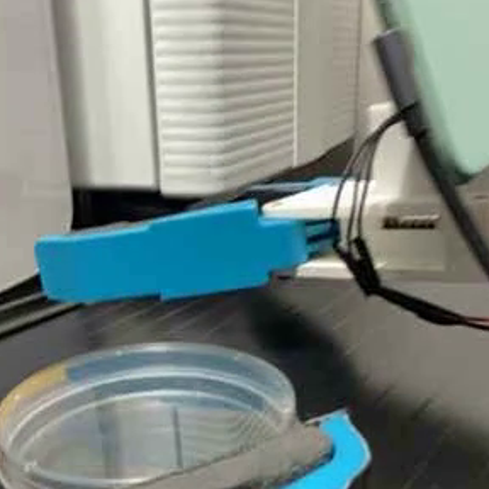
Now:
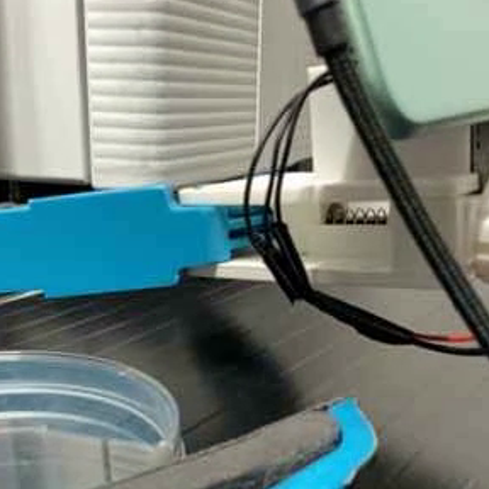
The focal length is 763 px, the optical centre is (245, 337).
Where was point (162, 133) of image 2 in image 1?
[220, 143]
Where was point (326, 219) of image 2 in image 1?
[384, 225]
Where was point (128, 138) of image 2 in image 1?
[192, 149]
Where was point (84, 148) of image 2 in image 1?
[153, 159]
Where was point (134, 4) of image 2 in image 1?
[196, 33]
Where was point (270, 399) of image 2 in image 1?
[344, 372]
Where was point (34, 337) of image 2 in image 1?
[137, 327]
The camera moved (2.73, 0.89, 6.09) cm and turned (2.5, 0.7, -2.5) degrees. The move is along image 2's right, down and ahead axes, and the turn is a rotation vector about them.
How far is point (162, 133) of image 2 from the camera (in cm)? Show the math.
In image 1: (220, 143)
Lens distortion: small
With the camera's turn undone = (220, 143) rotated by (-2.5, -0.7, 2.5) degrees = (219, 177)
Disparity in x = 219 - 162 = 57 px
Pixels from centre = 219 - 245 = -26 px
Depth = (focal length * move right - pixels from centre * move ahead) / disparity = (763 * 2.73 - (-26) * 6.09) / 57 = (2082.99 - (-158.34)) / 57 = 2241.33 / 57 = 39.3 cm
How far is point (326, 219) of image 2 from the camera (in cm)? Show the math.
In image 1: (384, 225)
Lens distortion: small
With the camera's turn undone = (384, 225) rotated by (-2.5, -0.7, 2.5) degrees = (378, 265)
Disparity in x = 378 - 326 = 52 px
Pixels from centre = 378 - 245 = 133 px
Depth = (focal length * move right - pixels from centre * move ahead) / disparity = (763 * 2.73 - 133 * 6.09) / 52 = (2082.99 - 809.97) / 52 = 1273.02 / 52 = 24.5 cm
